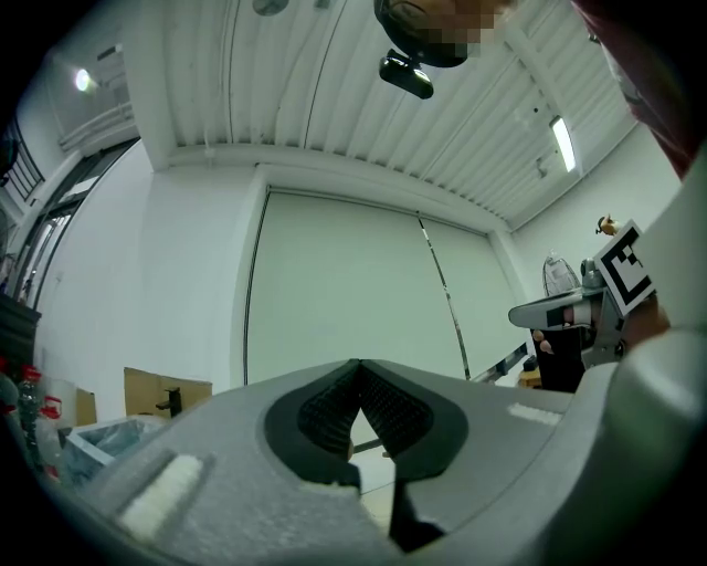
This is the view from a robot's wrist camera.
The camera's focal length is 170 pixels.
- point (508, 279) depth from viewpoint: 210.3 centimeters
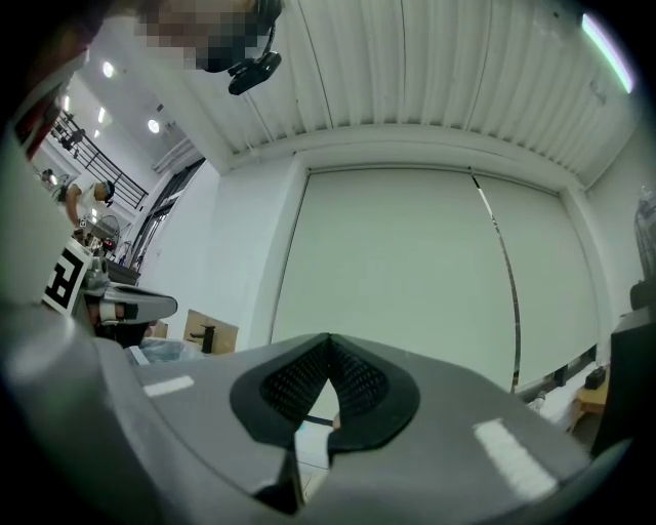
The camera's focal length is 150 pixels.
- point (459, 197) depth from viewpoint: 101.9 centimeters
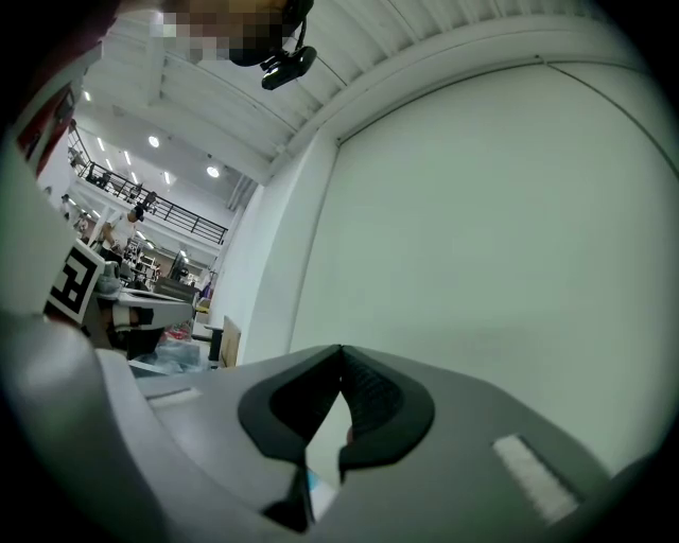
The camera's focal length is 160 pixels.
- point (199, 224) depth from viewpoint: 496.6 centimeters
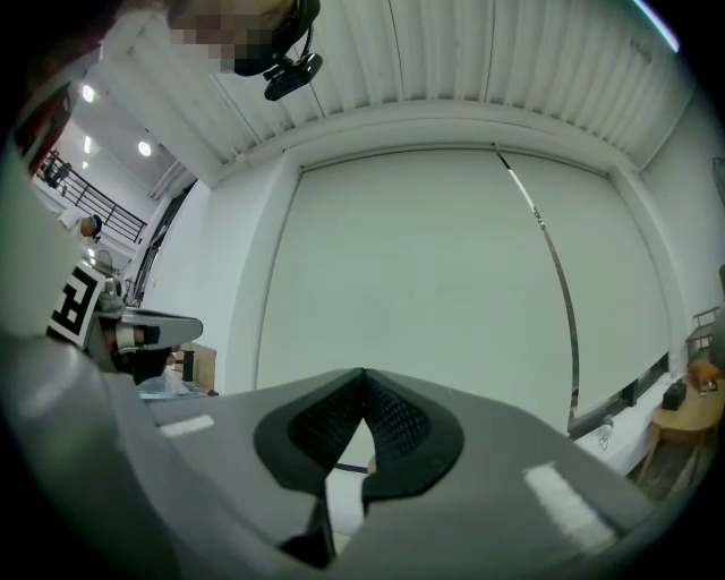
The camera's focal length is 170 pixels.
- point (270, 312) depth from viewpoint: 91.3 centimeters
